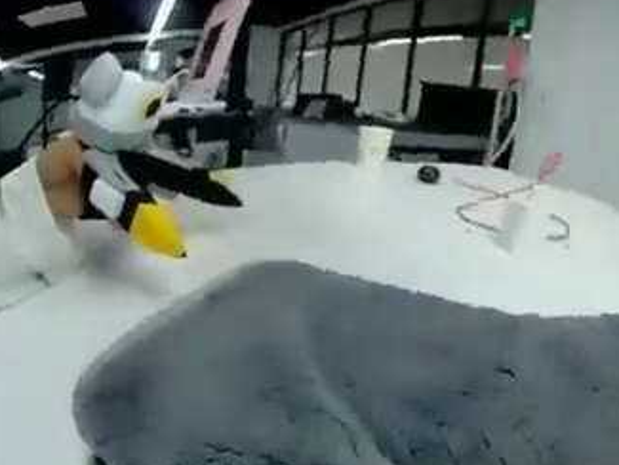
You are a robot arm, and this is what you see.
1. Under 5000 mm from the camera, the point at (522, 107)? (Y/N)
Y.
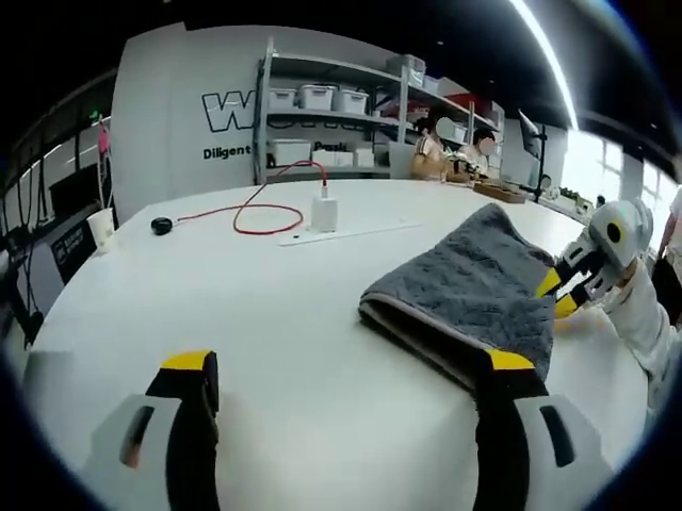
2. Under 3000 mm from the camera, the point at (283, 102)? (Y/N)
Y.
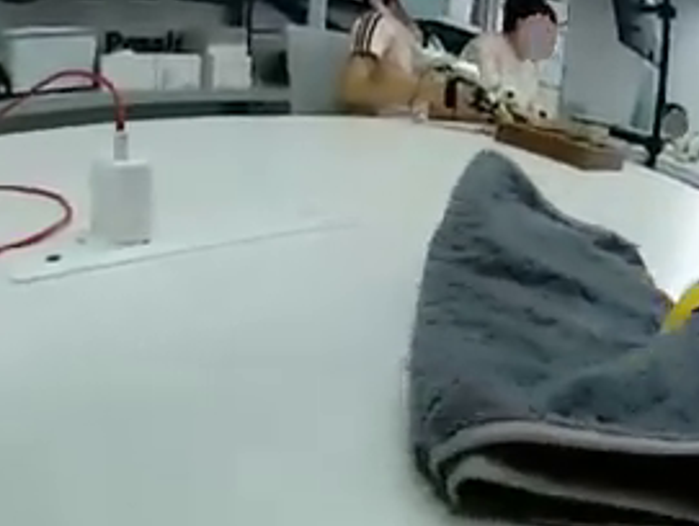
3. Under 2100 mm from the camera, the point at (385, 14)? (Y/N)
Y.
